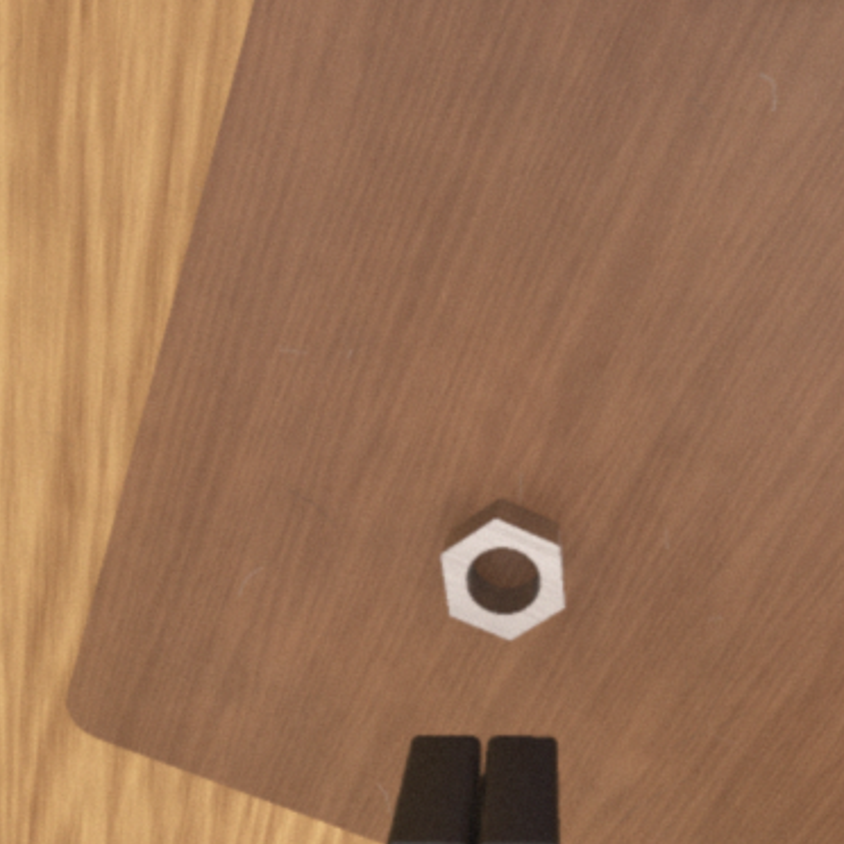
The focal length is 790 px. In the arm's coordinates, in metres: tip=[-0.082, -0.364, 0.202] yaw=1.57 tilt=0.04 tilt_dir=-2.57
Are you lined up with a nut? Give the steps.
Nut: pixel (495, 600)
Spot straight below the gripper: (524, 494)
Offset right in the image: about -0.008 m
Offset up in the image: about -0.029 m
Image right, in the arm's axes = (cos(yaw), sin(yaw)) = (cos(1.57), sin(1.57)) = (0.001, 1.000)
Image up, in the arm's axes = (-sin(yaw), cos(yaw)) = (-1.000, 0.001)
Move = offset right * image right + offset up * image up = -0.008 * (0.001, 1.000) + (-0.029) * (-1.000, 0.001) = (0.029, -0.008) m
Target = tip + move = (-0.082, -0.364) + (0.029, -0.008) = (-0.053, -0.372) m
Distance to move = sqrt(0.029^2 + (-0.008)^2) = 0.030 m
Lined up (within 0.02 m)? 0.030 >= 0.02, so no
